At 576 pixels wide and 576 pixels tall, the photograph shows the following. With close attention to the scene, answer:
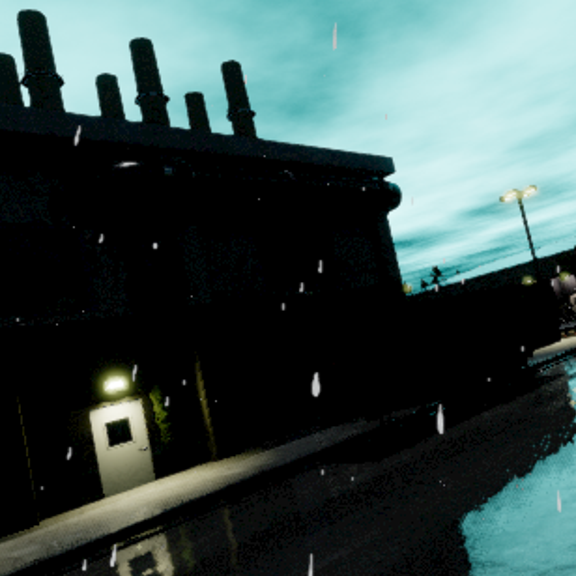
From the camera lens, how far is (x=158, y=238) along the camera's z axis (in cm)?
2022

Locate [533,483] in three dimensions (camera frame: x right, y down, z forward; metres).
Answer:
(3.94, 3.13, 9.01)

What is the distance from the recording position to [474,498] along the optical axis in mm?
9114

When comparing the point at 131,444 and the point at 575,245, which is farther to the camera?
the point at 575,245

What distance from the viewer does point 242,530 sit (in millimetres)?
11124

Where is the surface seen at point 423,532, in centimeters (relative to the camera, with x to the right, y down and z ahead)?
(195, 345, 825)

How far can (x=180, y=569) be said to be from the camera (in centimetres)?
977

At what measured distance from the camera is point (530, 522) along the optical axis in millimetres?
7418

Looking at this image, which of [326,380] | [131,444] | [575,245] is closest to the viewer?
[326,380]

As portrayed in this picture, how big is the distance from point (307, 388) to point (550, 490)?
810cm

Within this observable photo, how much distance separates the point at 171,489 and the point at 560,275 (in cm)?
6230

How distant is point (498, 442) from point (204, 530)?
6303mm

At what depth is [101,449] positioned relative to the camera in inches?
697

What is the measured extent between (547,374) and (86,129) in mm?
17977

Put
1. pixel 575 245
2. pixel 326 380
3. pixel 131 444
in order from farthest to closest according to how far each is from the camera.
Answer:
pixel 575 245
pixel 131 444
pixel 326 380

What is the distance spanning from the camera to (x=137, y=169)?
60.7 ft

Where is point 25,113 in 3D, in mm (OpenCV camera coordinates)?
(-6736, -4630, 17366)

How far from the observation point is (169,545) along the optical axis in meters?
11.5

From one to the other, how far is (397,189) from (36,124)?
14399mm

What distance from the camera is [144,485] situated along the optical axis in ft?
59.2

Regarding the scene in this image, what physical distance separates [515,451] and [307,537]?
15.1 ft
